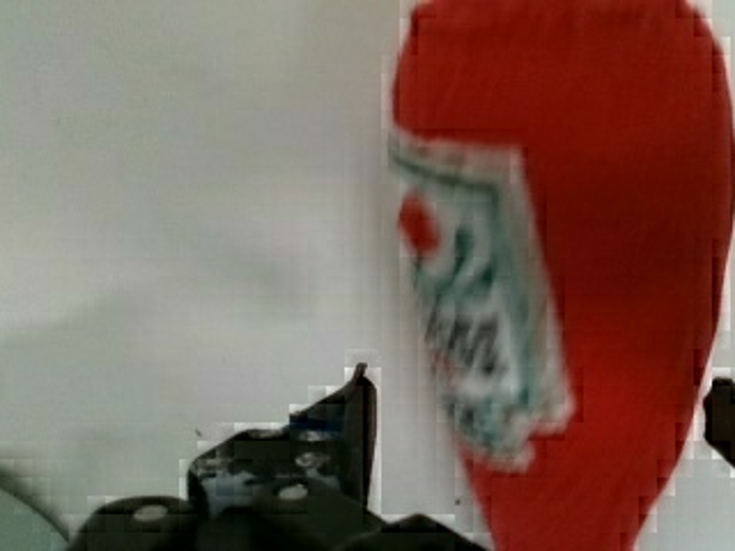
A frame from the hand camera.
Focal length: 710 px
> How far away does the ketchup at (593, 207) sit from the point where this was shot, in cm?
Close to 16.2 centimetres.
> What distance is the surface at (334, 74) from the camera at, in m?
Roughly 0.195 metres.
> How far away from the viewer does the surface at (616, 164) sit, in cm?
About 16.0 centimetres.
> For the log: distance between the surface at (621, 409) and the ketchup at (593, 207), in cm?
Roughly 5.0 centimetres.
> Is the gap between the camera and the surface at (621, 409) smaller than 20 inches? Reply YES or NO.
YES
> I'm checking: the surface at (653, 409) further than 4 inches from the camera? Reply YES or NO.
YES
